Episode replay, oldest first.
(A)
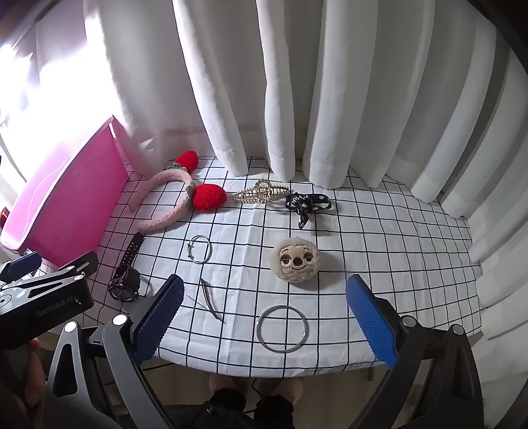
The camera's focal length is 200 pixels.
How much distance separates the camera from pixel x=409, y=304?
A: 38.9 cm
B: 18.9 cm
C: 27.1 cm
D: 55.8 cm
C

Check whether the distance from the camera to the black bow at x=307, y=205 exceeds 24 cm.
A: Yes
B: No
A

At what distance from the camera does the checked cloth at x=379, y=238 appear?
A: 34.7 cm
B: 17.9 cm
A

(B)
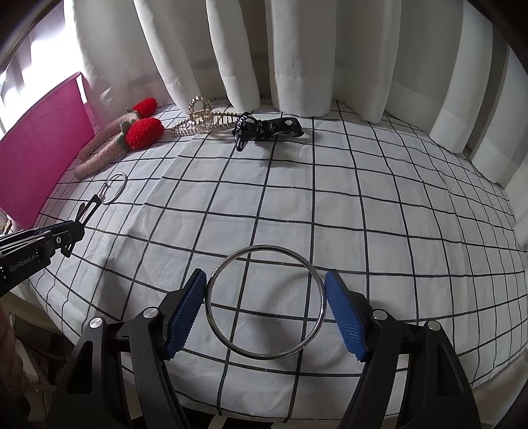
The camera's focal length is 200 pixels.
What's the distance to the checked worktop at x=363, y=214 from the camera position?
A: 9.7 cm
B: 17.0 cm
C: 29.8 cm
B

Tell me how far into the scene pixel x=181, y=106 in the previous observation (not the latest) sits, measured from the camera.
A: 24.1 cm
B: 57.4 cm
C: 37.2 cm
C

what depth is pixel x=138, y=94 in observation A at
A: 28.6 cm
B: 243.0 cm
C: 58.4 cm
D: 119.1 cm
A

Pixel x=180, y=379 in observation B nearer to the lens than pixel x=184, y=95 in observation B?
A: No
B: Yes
B

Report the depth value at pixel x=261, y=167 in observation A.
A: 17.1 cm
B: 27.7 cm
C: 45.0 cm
C

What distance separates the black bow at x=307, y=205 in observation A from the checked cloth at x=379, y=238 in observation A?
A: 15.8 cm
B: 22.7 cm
A

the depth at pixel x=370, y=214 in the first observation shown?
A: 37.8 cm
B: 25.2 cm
A

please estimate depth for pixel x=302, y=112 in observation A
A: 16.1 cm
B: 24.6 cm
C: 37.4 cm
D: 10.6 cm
C

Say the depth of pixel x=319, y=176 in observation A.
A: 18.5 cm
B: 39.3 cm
B

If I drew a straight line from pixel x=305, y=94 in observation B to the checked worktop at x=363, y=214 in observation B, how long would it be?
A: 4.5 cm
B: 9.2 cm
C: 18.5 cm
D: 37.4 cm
C

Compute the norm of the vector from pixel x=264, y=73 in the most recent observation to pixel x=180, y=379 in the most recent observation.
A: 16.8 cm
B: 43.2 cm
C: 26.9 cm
B

